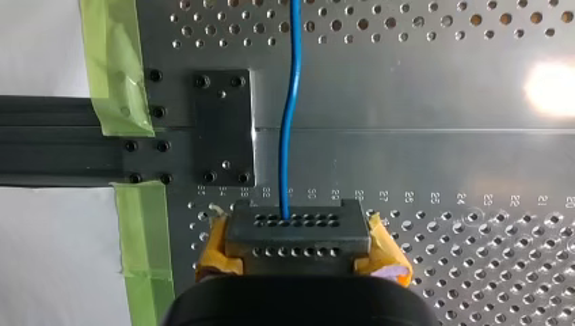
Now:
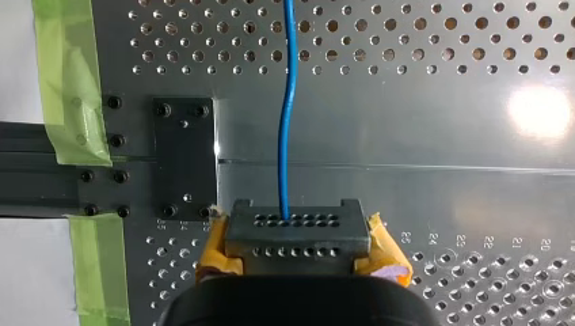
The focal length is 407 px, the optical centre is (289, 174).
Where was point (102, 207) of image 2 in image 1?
[145, 175]
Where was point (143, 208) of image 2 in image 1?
[184, 176]
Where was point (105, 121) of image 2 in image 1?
[147, 93]
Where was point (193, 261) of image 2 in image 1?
hidden
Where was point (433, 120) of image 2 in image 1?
[461, 83]
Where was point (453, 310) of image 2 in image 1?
[480, 266]
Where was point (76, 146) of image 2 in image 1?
[121, 117]
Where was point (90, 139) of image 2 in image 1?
[133, 111]
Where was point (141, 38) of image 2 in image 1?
[180, 14]
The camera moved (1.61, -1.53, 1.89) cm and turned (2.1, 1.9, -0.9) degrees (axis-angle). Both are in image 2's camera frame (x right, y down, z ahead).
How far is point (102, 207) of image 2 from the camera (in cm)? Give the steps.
Same point in image 1: (145, 175)
Lens distortion: small
Corrected for the turn = (145, 175) rotated by (-2.1, -1.9, 0.9) degrees = (129, 188)
Disparity in x = 129 - 102 = 27 px
Pixels from centre = 129 - 289 = -160 px
Depth = (focal length · move right - pixels from centre · move ahead) / disparity = (407 · 1.61 - (-160) · 1.89) / 27 = (655.27 - (-302.4)) / 27 = 957.67 / 27 = 35.5 cm
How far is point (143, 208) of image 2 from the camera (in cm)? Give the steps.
Same point in image 1: (184, 176)
Lens distortion: small
Corrected for the turn = (184, 176) rotated by (-2.1, -1.9, 0.9) degrees = (169, 189)
Disparity in x = 169 - 143 = 26 px
Pixels from centre = 169 - 289 = -120 px
Depth = (focal length · move right - pixels from centre · move ahead) / disparity = (407 · 1.61 - (-120) · 1.89) / 26 = (655.27 - (-226.8)) / 26 = 882.07 / 26 = 33.9 cm
